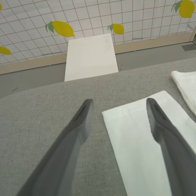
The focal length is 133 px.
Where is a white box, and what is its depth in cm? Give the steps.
Location: (90, 57)
Edges: (66, 61), (114, 52)
Apparent span = sqrt((114 - 66)^2 + (61 - 52)^2) = 49 px
True span ≈ 21.9 cm
Depth = focal length * true span / apparent span = 133 * 21.9 / 49 = 59.4 cm
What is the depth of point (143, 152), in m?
0.157
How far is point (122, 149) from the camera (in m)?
0.162
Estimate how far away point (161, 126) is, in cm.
7.8
